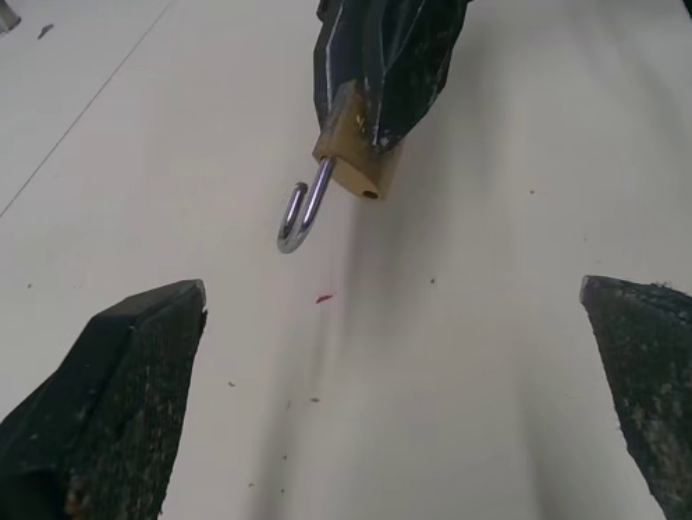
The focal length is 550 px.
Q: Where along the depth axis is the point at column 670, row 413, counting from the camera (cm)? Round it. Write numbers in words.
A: Eight centimetres.
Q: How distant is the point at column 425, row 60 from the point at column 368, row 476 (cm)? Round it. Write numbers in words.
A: Twelve centimetres.
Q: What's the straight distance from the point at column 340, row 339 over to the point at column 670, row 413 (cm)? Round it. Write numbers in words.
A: Fourteen centimetres.
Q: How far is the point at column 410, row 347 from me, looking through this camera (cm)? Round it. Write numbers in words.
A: Twenty centimetres.
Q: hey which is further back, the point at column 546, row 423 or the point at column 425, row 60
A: The point at column 546, row 423.
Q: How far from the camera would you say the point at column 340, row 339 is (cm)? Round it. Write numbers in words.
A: Twenty-one centimetres.
